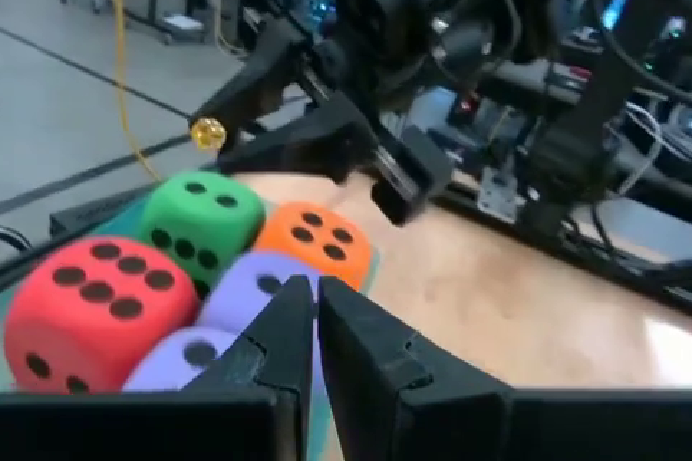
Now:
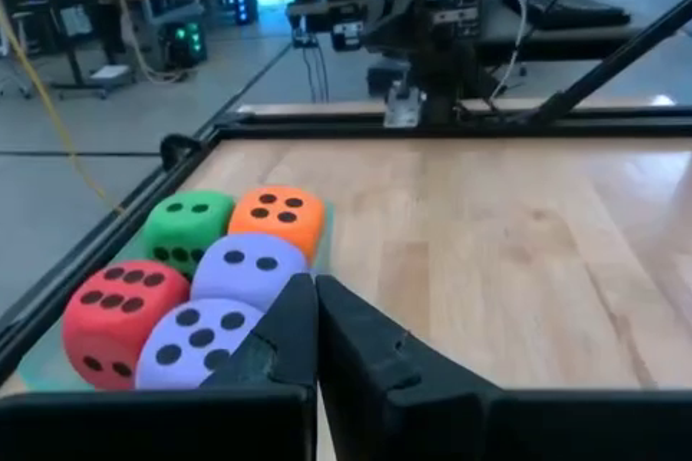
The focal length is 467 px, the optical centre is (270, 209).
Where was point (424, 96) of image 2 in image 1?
[534, 195]
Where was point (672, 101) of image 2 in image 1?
out of view
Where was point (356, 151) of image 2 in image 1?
[439, 222]
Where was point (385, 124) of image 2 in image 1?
[479, 205]
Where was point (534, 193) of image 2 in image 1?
[643, 368]
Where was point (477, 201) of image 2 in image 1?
[574, 349]
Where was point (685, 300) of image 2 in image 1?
out of view
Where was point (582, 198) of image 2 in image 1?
out of view
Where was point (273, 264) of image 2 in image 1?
hidden
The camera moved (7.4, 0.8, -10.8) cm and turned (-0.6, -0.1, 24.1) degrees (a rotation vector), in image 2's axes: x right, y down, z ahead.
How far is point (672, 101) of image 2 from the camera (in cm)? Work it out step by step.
Match in image 1: out of view, so can't triangulate
Estimated depth ≈ 68.3 cm
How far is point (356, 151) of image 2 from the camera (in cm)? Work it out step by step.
Match in image 1: (439, 222)
Lens distortion: small
With the camera's turn undone = (439, 222) rotated by (0.6, 0.1, -24.1) degrees = (430, 147)
Shift in x = 430 - 356 = 74 px
Pixels from centre = 430 - 270 = 160 px
Depth = (focal length * move right - pixels from centre * move ahead) / shift = (467 * 7.4 - 160 * (-10.8)) / 74 = (3455.8 - (-1728)) / 74 = 5183.8 / 74 = 70.1 cm
